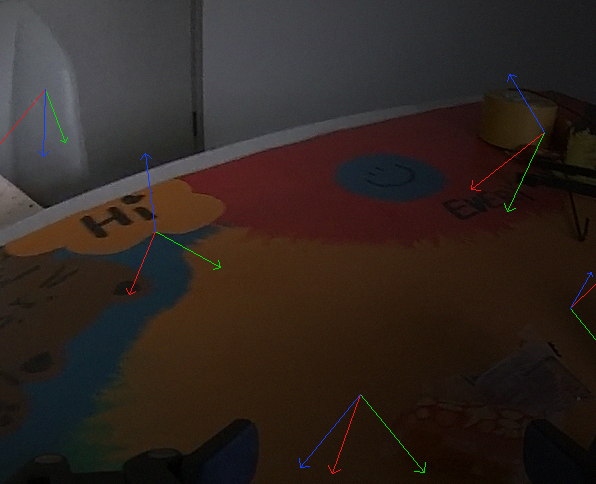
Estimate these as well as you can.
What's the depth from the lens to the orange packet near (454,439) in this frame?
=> 17.9 cm.
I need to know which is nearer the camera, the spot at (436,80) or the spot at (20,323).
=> The spot at (20,323).
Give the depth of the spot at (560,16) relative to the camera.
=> 77.8 cm.
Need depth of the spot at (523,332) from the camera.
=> 23.8 cm.
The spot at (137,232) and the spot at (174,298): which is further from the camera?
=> The spot at (137,232).
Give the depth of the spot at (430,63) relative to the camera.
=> 105.8 cm.
